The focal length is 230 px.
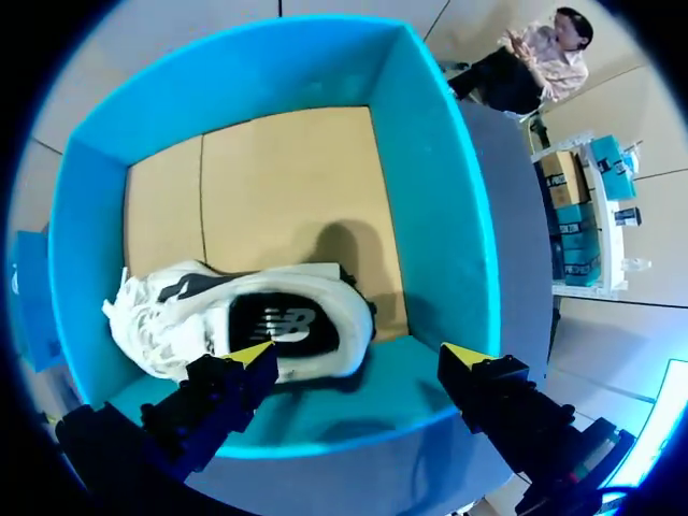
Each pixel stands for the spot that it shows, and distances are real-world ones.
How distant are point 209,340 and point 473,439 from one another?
17.24 inches

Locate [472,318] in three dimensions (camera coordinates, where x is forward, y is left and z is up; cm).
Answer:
(13.1, -7.4, -3.5)

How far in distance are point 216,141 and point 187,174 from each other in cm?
5.2

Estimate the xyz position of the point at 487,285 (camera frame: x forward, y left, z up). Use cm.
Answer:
(11.5, -7.4, -1.2)

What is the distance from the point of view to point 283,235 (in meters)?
0.221

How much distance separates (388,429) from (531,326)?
0.339 m

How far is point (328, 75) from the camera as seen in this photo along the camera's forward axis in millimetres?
168

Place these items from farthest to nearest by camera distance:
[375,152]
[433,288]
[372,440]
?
[375,152] > [433,288] > [372,440]

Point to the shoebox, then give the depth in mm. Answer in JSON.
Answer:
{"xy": [434, 192], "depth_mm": 151}

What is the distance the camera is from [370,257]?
238mm

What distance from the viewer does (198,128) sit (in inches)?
7.15

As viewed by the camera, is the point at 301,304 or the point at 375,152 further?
the point at 375,152

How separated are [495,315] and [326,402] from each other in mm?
128

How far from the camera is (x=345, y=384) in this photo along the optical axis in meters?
0.164

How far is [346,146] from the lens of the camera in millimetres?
230

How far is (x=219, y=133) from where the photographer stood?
200mm

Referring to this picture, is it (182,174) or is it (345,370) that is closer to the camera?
(345,370)

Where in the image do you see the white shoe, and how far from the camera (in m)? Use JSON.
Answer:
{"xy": [248, 318], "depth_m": 0.172}

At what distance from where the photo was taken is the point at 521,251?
0.941 feet
